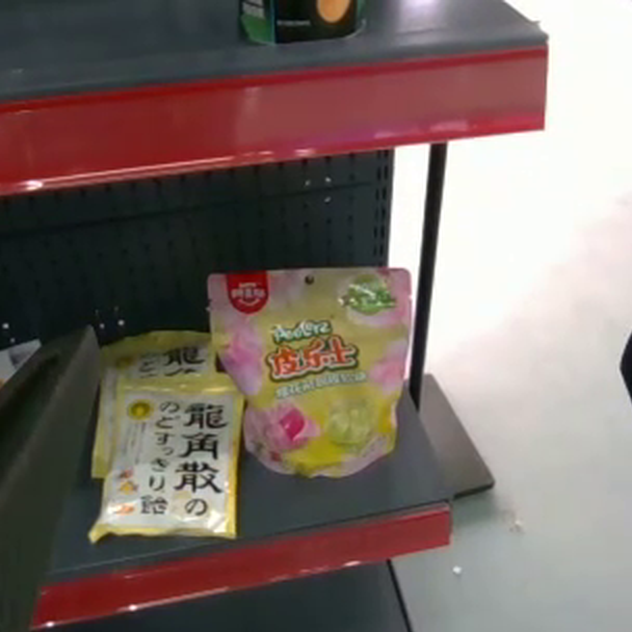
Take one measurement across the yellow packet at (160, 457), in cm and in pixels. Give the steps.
Physical size ~ 11.8 cm
Edge pixels: (113, 455), (236, 462)
Apparent size = sqrt((236 - 113)**2 + (462 - 455)**2) = 123 px
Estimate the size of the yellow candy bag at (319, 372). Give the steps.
Physical size ~ 15.7 cm
Edge pixels: (227, 372), (404, 372)
Apparent size = 404 - 227 = 177 px
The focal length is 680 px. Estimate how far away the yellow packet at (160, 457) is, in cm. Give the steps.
Distance = focal length * physical size / apparent size = 680 * 11.8 / 123 = 65.2 cm
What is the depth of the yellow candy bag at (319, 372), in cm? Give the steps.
Distance = focal length * physical size / apparent size = 680 * 15.7 / 177 = 60.3 cm
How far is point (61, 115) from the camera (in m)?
0.31
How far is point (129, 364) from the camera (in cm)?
74.9
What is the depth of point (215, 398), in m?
0.72
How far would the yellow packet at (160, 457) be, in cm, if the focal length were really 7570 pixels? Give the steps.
Distance = focal length * physical size / apparent size = 7570 * 11.8 / 123 = 726.2 cm
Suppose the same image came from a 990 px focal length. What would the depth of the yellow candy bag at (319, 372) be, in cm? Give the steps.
Distance = focal length * physical size / apparent size = 990 * 15.7 / 177 = 87.8 cm
